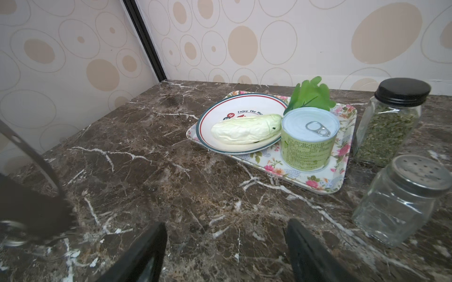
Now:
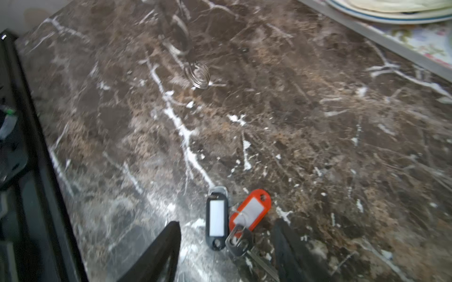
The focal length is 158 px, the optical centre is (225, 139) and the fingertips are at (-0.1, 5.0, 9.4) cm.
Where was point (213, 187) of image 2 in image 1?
out of view
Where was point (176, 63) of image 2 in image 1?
[91, 217]
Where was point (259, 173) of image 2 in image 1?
out of view
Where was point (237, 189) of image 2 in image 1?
out of view
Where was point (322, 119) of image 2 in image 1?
[211, 242]
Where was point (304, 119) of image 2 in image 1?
[197, 247]
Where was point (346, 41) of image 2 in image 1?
[226, 165]
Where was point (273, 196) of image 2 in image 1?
out of view
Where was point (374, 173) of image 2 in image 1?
out of view
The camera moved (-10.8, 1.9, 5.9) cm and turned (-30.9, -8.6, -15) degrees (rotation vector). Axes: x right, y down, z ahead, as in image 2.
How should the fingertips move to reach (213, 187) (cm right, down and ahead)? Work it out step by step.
Match in image 1: out of view, so can't triangulate
Estimated depth ≈ 17.0 cm
Right of the camera ≈ -1.4 cm
Down from the camera ≈ 4.8 cm
Offset = (right, down, depth) − fingertips = (-1.4, 4.8, 17.0) − (-0.1, 5.0, 9.4) = (-1.3, -0.2, 7.6) cm
Between the fingers? no
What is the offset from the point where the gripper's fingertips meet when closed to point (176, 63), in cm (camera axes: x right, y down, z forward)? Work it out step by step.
Match in image 1: (91, 217)
Lens distortion: small
With the camera's turn undone = (91, 217) rotated by (30.9, 8.6, 15) degrees = (130, 96)
Parallax in x = 130 − 176 = -46 px
Pixels from centre = 130 − 225 = -95 px
Depth = (focal length × move right − pixels from centre × move ahead) ÷ parallax = (158 × (-10.8) − (-95) × 5.9) ÷ (-46) = (-1706.4 − (-560.5)) ÷ (-46) = -1145.9 ÷ (-46) = 24.9 cm
Right of the camera ≈ -7.9 cm
Down from the camera ≈ -11.2 cm
Offset = (right, down, depth) − fingertips = (-7.9, -11.2, 24.9) − (-0.1, 5.0, 9.4) = (-7.8, -16.2, 15.5) cm
Between the fingers? no
